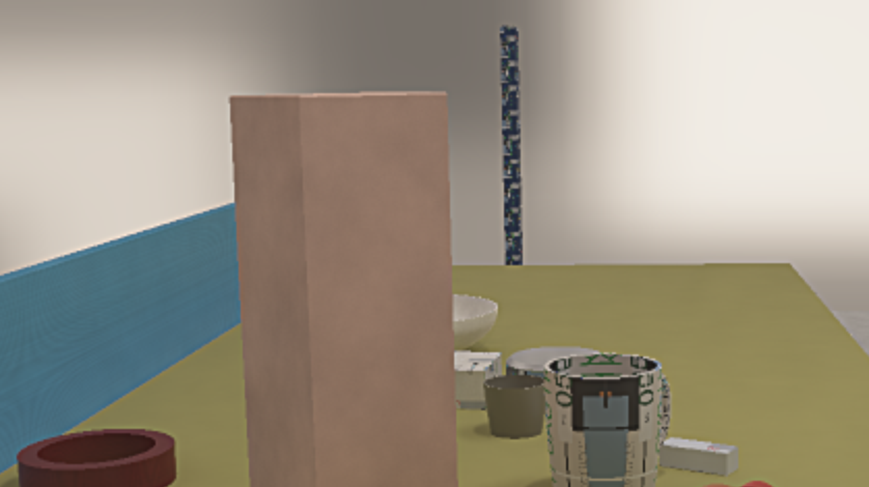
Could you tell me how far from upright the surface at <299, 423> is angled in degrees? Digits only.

0

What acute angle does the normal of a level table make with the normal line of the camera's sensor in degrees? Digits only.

83

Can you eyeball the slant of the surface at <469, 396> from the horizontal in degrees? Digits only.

89

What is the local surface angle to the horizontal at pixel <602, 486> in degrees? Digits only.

83

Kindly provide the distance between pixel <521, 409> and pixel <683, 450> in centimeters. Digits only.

13.9

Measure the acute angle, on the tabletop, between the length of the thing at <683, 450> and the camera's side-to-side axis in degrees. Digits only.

36

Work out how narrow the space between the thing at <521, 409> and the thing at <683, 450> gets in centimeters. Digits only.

11.3

